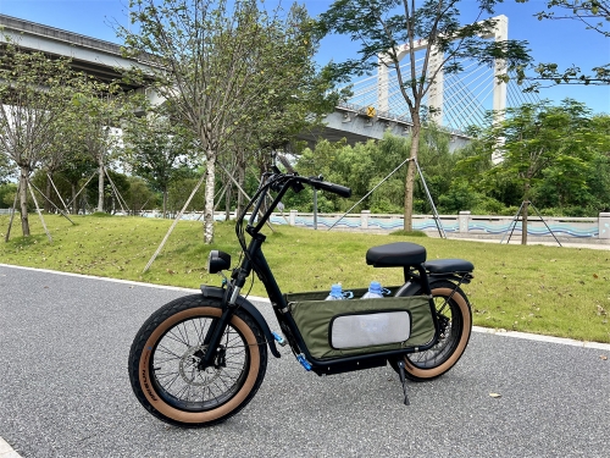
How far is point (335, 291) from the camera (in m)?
2.598
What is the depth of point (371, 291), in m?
2.699
